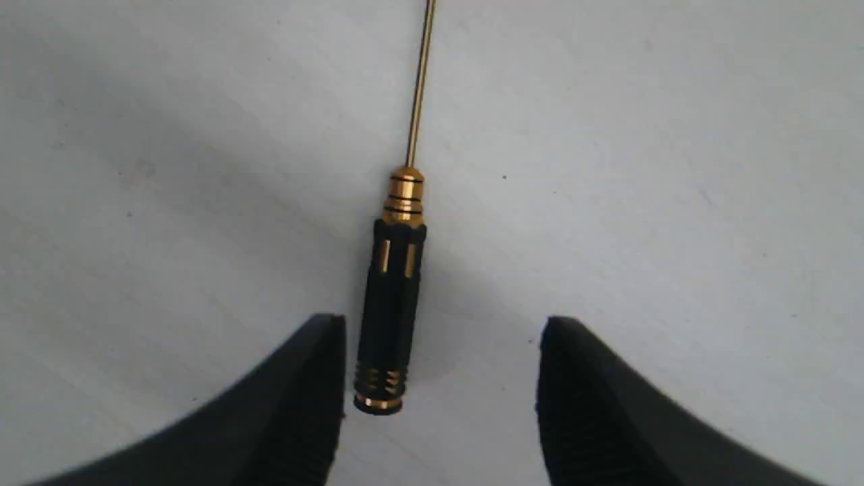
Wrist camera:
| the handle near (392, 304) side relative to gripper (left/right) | Left |
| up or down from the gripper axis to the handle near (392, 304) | Down |
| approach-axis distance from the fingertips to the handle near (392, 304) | 8.1cm |
